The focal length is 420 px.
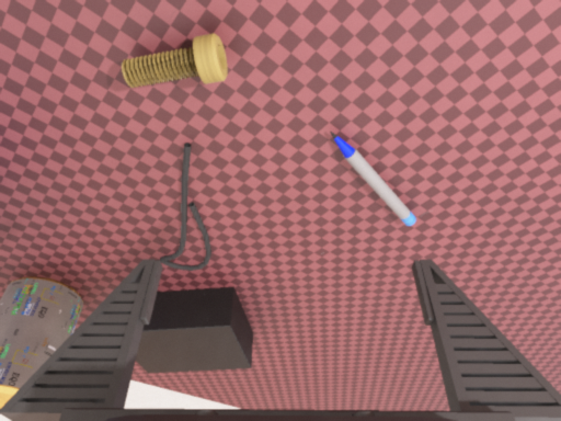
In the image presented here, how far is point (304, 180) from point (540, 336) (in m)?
0.391

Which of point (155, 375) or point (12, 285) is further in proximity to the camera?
point (155, 375)

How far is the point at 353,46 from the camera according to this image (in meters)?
0.235

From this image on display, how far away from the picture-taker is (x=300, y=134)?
0.281 metres

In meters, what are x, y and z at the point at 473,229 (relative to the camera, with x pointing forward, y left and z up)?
(0.354, -0.164, -0.016)

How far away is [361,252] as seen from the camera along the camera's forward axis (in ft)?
1.246

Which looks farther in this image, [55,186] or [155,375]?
[155,375]

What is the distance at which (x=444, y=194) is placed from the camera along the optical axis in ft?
1.059

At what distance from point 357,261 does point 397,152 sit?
0.433 feet

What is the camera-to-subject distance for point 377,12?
0.726 ft

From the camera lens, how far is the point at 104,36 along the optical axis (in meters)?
0.232

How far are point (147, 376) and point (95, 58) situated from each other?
0.503 m

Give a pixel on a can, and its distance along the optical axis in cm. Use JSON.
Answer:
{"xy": [33, 328], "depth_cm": 38.0}

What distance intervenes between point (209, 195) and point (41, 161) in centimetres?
12.3

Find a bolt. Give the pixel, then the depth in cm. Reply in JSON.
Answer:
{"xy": [180, 64], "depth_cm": 22.4}

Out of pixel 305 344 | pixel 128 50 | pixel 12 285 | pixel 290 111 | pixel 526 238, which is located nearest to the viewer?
pixel 128 50

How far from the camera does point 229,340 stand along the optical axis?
0.417 meters

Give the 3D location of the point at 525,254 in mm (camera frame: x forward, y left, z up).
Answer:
(380, -223, -41)

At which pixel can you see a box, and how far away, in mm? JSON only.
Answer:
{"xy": [196, 332], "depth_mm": 405}

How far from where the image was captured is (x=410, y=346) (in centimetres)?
52.7

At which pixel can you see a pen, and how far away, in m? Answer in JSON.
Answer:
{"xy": [375, 181], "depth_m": 0.300}
